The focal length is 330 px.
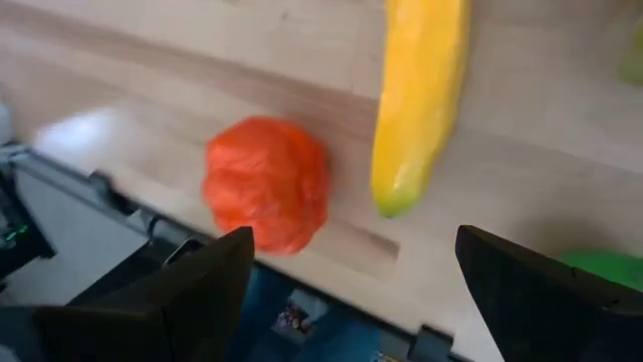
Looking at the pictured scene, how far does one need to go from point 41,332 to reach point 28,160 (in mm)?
535

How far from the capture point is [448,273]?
215mm

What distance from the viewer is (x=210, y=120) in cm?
23.7

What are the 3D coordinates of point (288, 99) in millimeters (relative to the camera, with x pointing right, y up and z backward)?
(-20, 51, -197)

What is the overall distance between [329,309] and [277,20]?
24.5cm

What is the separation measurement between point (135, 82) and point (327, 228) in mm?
188

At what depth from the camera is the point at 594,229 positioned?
15.8cm

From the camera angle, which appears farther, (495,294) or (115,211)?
(115,211)

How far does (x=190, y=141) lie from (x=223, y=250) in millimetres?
200

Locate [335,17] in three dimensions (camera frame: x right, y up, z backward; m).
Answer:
(0.006, 0.081, -0.159)

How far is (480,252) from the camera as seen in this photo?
92 mm

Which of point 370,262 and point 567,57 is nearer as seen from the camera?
point 567,57

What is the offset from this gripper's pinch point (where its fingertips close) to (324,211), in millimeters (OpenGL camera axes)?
(-10, 2, -82)

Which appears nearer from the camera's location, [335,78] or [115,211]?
[335,78]

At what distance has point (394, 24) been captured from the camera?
0.392ft

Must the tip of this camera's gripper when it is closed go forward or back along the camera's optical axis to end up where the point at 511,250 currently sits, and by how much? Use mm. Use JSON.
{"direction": "back", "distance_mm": 27}

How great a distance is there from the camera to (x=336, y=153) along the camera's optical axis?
203 millimetres

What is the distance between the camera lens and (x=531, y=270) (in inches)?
2.85

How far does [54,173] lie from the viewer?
41.1 centimetres

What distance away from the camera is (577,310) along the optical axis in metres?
0.062

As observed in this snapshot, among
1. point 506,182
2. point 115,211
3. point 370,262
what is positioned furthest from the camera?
point 115,211

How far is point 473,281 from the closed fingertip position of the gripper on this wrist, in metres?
0.038

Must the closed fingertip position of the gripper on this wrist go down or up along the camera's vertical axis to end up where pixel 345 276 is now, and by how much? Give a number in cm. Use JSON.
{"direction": "down", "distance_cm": 5.8}

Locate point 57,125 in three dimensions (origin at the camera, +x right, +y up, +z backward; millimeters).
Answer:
(-286, 62, -346)

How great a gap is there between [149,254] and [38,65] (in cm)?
20.4

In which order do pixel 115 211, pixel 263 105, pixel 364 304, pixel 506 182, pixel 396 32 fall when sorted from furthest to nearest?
pixel 115 211, pixel 364 304, pixel 263 105, pixel 506 182, pixel 396 32

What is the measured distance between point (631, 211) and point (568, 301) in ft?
0.408
